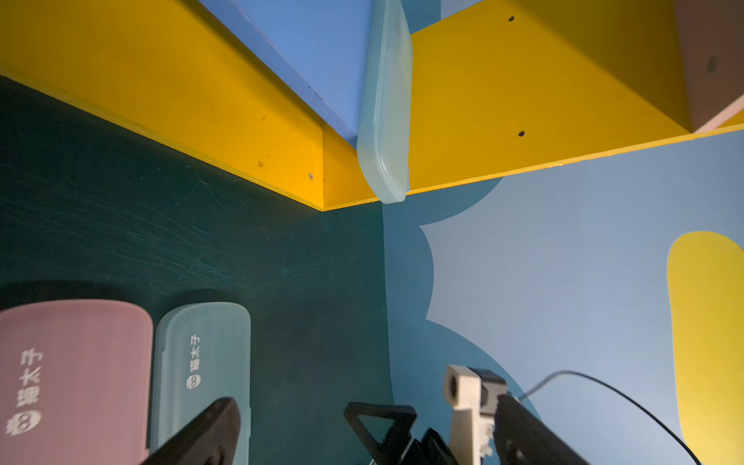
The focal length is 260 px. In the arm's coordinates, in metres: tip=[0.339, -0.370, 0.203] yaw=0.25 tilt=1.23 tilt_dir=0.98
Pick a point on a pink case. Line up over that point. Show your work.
Pink case: pixel (76, 347)
Spot straight below the gripper: (124, 363)
Offset right in the image ≈ -0.024 m
Offset up in the image ≈ 0.012 m
Image right, in the arm's axes = (cos(yaw), sin(yaw)) = (cos(0.25), sin(0.25)) = (0.969, 0.247)
Image up, in the arm's axes = (-sin(yaw), cos(yaw)) = (-0.247, 0.969)
Move = offset right × image right + offset up × image up = -0.024 × (0.969, 0.247) + 0.012 × (-0.247, 0.969) = (-0.026, 0.006) m
Goal = tip + move = (0.339, -0.370) + (-0.026, 0.006) = (0.313, -0.364) m
Distance to move = √((-0.026)² + 0.006²) = 0.027 m
Already lined up (within 0.02 m)? 0.027 ≥ 0.02, so no
